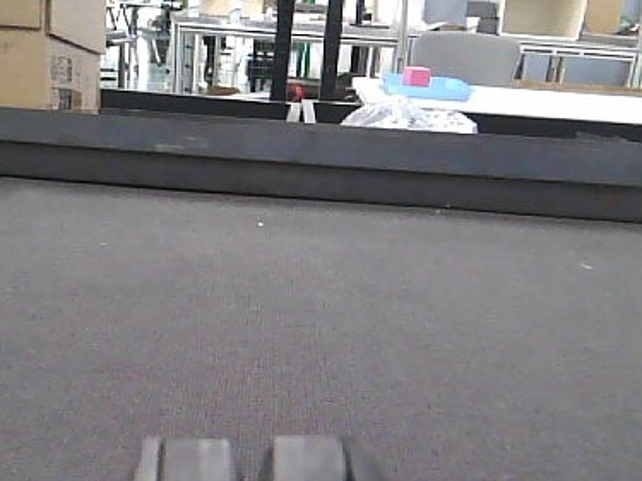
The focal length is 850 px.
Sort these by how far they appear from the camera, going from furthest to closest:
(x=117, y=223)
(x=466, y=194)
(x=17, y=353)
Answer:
(x=466, y=194), (x=117, y=223), (x=17, y=353)

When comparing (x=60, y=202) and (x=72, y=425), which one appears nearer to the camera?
(x=72, y=425)

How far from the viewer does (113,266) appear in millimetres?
682

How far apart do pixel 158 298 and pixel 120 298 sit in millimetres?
28

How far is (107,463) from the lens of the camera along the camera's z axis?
412 millimetres

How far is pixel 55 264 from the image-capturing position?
0.674m

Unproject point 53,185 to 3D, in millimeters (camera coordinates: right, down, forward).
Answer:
(-288, -59, 901)

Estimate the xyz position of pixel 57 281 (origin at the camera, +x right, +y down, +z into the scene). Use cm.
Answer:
(-20.2, 3.2, 63.8)

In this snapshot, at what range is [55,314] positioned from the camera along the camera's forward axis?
22.90 inches

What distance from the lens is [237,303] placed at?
631 mm

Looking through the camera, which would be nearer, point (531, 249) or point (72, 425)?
point (72, 425)

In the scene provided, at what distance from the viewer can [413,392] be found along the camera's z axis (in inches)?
20.39

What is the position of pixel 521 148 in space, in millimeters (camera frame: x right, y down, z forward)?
(207, -96, 914)

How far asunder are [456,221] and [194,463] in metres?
0.801

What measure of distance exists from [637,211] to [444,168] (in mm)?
212

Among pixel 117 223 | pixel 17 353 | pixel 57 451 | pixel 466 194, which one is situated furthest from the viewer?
pixel 466 194

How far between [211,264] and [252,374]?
20.1 centimetres

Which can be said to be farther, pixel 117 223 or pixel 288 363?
pixel 117 223

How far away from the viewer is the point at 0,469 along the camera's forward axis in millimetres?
398

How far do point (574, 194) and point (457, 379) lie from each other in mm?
455

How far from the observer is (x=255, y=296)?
64.5 centimetres

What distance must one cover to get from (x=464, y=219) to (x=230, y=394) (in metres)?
0.462

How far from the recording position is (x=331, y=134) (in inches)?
35.62
